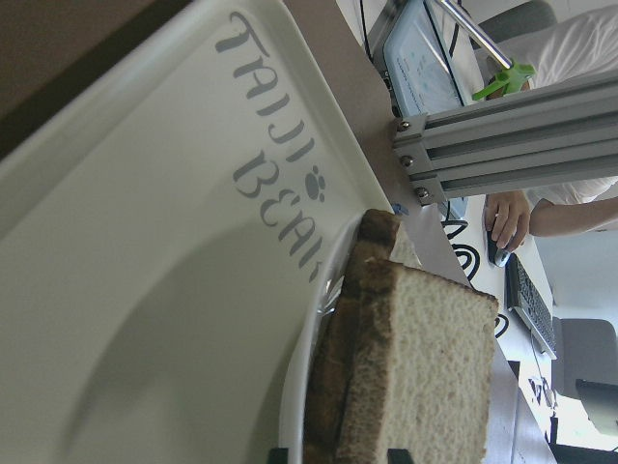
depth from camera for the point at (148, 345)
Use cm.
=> 15.6cm
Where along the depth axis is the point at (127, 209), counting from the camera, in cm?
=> 15.5cm
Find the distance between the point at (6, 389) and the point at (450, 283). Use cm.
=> 17.6cm
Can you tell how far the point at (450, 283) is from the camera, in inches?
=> 8.4in
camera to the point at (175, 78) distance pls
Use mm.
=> 176mm
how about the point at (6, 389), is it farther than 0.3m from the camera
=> no
